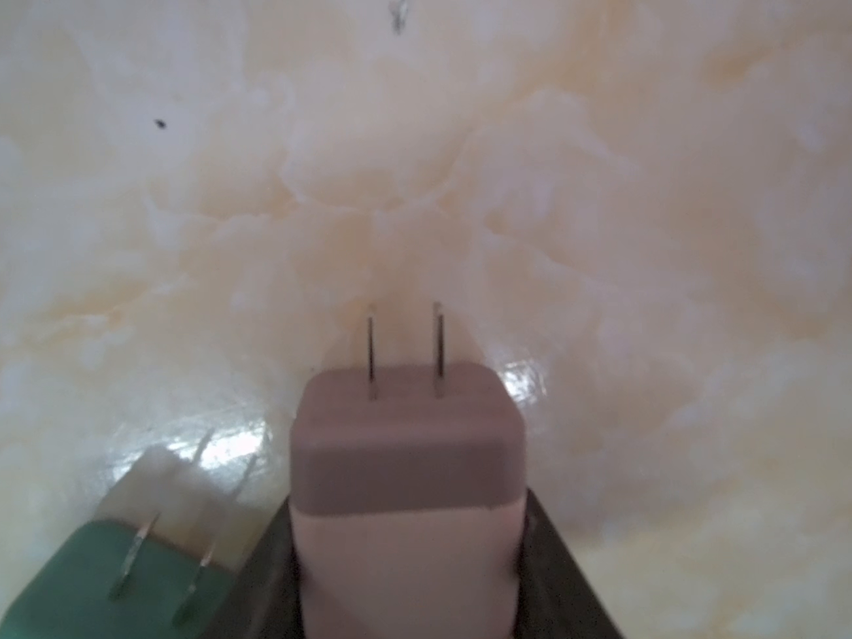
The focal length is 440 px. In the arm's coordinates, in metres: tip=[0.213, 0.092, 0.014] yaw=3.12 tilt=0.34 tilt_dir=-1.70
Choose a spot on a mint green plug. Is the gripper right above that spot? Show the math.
Mint green plug: at (100, 592)
Spot straight below the gripper: (407, 518)
Gap right in the image ≈ -0.060 m
Gap up in the image ≈ -0.006 m
Image right, in the arm's axes = (cos(yaw), sin(yaw)) = (cos(3.12), sin(3.12)) = (-1.000, 0.022)
Image up, in the arm's axes = (-sin(yaw), cos(yaw)) = (-0.022, -1.000)
Move = gap right × image right + gap up × image up = -0.060 × (-1.000, 0.022) + (-0.006) × (-0.022, -1.000) = (0.060, 0.005) m
Goal = tip + move = (0.213, 0.092) + (0.060, 0.005) = (0.273, 0.097) m
Length of the move = √(0.060² + 0.005²) = 0.060 m
Lined up (within 0.02 m)? 0.060 ≥ 0.02, so no
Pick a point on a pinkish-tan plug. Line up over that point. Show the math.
Pinkish-tan plug: at (405, 450)
Spot straight below the gripper: (407, 518)
Gap right in the image ≈ -0.002 m
Gap up in the image ≈ 0.026 m
Image right, in the arm's axes = (cos(yaw), sin(yaw)) = (cos(3.12), sin(3.12)) = (-1.000, 0.022)
Image up, in the arm's axes = (-sin(yaw), cos(yaw)) = (-0.022, -1.000)
Move = gap right × image right + gap up × image up = -0.002 × (-1.000, 0.022) + 0.026 × (-0.022, -1.000) = (0.001, -0.026) m
Goal = tip + move = (0.213, 0.092) + (0.001, -0.026) = (0.214, 0.066) m
Length of the move = √(0.001² + (-0.026)²) = 0.026 m
Lined up before the move (within 0.02 m)? 0.026 ≥ 0.02, so no
